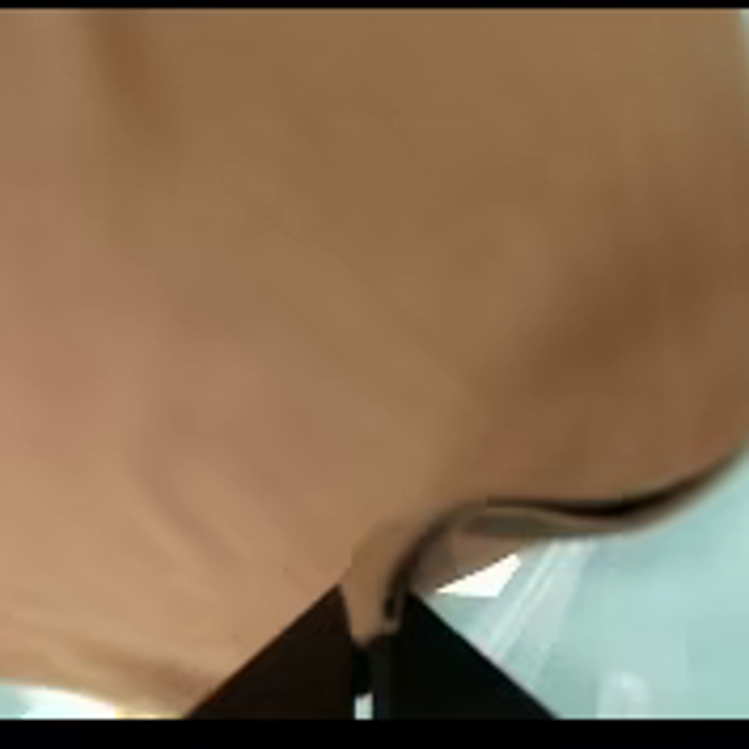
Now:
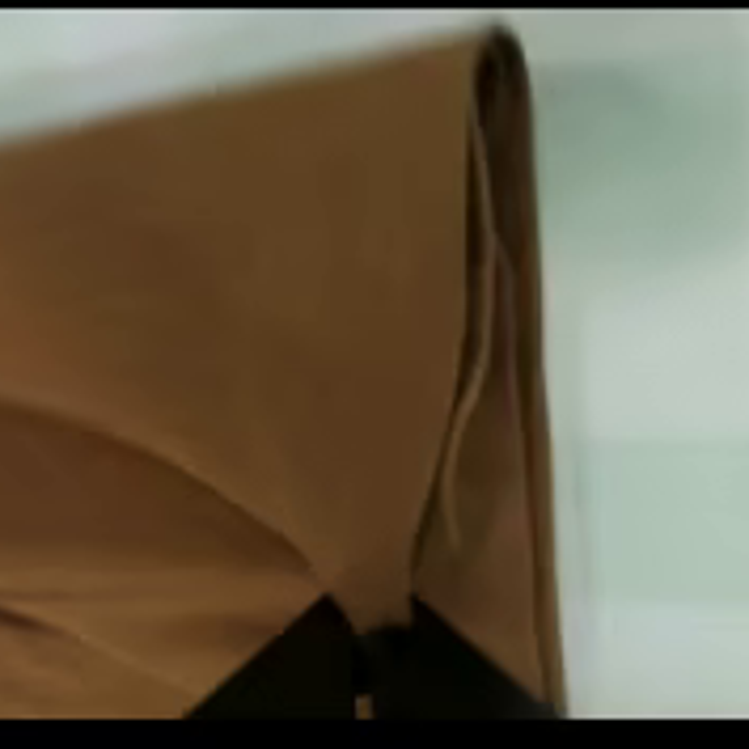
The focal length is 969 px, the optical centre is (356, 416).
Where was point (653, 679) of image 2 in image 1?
out of view
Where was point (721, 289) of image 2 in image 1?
out of view
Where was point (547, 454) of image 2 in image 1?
out of view
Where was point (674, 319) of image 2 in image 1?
out of view
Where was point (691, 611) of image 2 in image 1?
out of view
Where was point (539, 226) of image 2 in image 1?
out of view
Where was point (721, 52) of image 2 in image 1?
out of view
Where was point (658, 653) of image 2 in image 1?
out of view
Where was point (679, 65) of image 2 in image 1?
out of view
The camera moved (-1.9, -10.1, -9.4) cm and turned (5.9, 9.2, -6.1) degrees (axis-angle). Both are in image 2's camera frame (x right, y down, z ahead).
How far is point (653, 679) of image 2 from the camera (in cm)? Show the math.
Same point in image 1: out of view, so can't triangulate
Estimated depth ≈ 23.1 cm
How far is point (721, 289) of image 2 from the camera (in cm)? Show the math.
Same point in image 1: out of view, so can't triangulate
Estimated depth ≈ 19.3 cm
